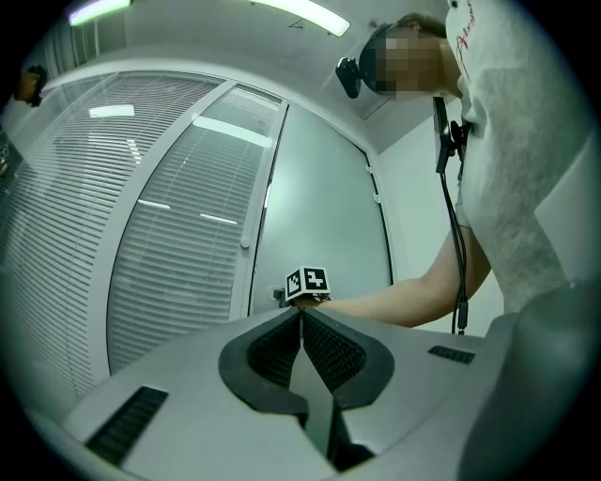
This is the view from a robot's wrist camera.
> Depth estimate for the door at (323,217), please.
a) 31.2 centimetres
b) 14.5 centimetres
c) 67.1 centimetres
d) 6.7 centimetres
c
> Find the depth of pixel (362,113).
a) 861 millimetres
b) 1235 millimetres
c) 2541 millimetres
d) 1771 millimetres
d
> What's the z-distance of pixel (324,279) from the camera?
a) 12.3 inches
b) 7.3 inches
a
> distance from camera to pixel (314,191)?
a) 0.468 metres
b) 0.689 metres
b
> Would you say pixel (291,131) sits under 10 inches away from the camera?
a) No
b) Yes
a
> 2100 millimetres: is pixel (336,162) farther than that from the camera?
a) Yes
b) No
b
